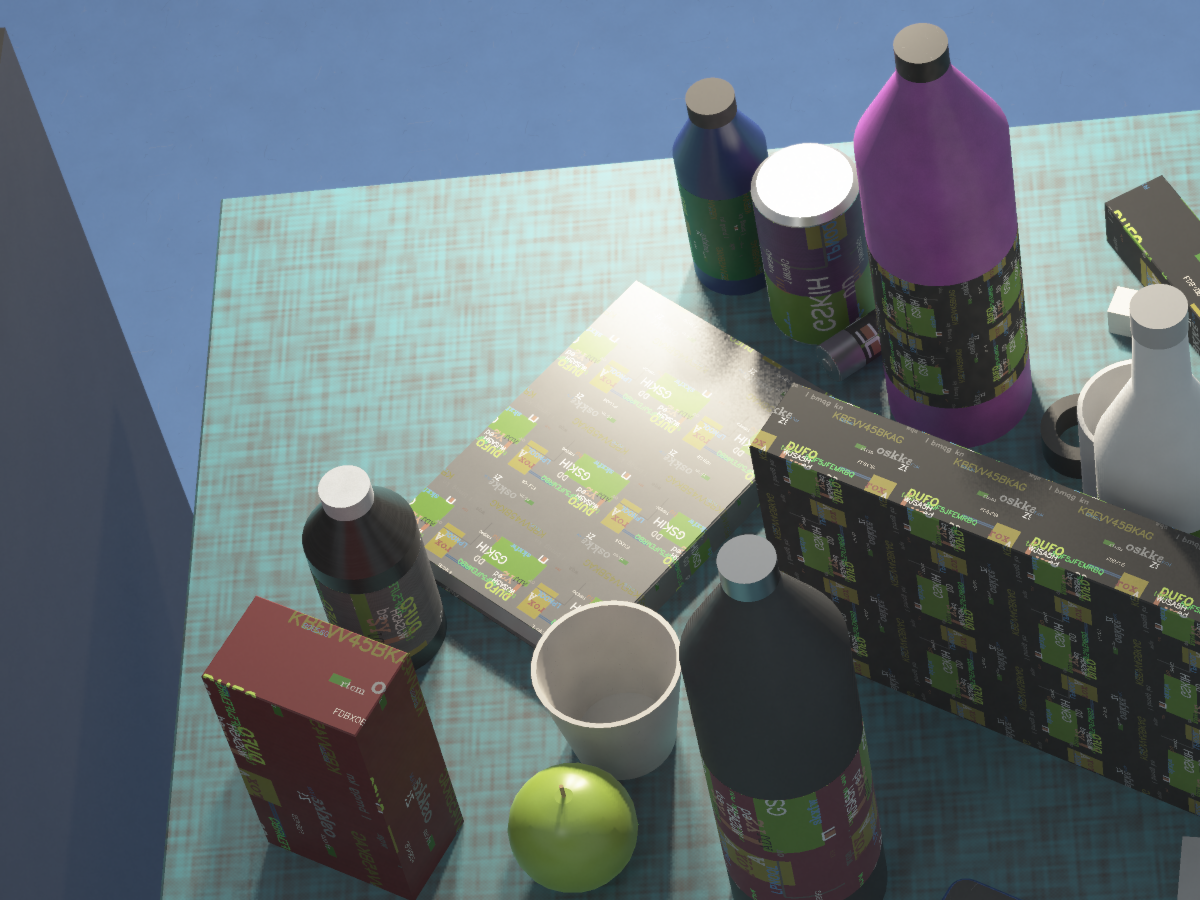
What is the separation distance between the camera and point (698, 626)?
77.04 inches

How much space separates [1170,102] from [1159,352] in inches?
66.07

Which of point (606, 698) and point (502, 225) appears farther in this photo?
point (502, 225)

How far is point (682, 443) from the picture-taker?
2322 millimetres

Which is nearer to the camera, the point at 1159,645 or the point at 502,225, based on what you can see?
the point at 1159,645

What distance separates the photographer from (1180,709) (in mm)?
2066

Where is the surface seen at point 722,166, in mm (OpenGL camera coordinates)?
(74, 172, -2329)

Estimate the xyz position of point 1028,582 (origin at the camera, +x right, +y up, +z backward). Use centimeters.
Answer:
(22.8, -7.1, -205.1)

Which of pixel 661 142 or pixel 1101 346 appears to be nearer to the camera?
pixel 1101 346

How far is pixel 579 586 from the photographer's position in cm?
226.9

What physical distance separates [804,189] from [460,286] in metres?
0.27

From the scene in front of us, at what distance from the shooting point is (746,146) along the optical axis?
233.1cm

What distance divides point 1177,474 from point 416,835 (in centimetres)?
47.1

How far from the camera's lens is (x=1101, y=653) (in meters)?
2.07

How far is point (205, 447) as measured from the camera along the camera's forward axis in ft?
7.90

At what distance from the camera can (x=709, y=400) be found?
7.675 feet

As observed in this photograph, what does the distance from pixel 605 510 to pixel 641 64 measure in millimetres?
1511
